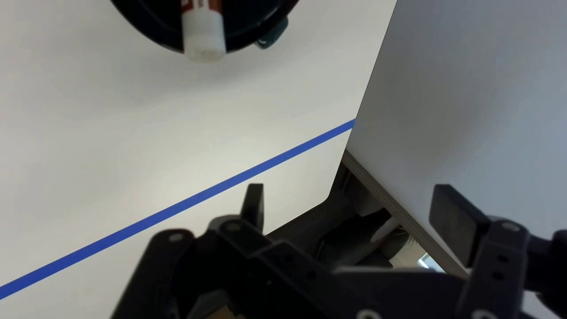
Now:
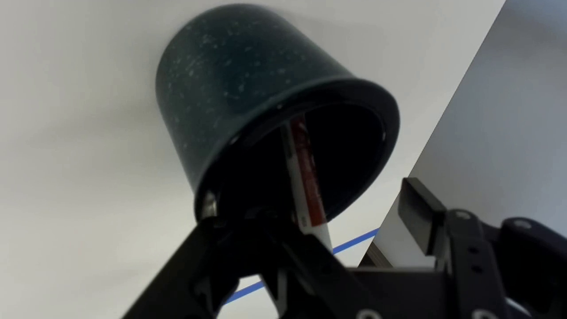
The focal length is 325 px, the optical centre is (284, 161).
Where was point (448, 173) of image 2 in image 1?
[431, 81]
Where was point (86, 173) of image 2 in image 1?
[0, 3]
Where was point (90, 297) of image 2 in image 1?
[55, 177]
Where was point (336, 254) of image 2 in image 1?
[315, 148]
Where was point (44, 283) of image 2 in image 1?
out of view
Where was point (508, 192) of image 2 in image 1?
[489, 92]
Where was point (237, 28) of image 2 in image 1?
out of view
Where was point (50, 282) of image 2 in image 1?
[3, 152]
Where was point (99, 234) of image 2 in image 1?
[42, 94]
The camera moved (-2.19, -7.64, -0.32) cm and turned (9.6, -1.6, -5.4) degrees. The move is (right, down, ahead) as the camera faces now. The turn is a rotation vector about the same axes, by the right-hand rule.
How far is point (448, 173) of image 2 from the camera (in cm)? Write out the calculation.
In image 1: (431, 81)
Lens distortion: small
Corrected for the turn = (431, 81) rotated by (-9.6, 1.6, 5.4) degrees = (443, 151)
Disparity in y = 151 - 173 = -22 px
Pixels from centre = 151 - 161 = -10 px
Depth = (focal length * move down - pixels from centre * move ahead) / disparity = (325 * (-7.64) - (-10) * (-0.32)) / (-22) = (-2483 - 3.2) / (-22) = -2486.2 / (-22) = 113.0 cm
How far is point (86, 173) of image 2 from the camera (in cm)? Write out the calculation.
In image 1: (0, 3)
Lens distortion: small
Corrected for the turn = (0, 3) rotated by (-9.6, 1.6, 5.4) degrees = (46, 46)
Disparity in y = 46 - 173 = -127 px
Pixels from centre = 46 - 161 = -115 px
Depth = (focal length * move down - pixels from centre * move ahead) / disparity = (325 * (-7.64) - (-115) * (-0.32)) / (-127) = (-2483 - 36.8) / (-127) = -2519.8 / (-127) = 19.8 cm
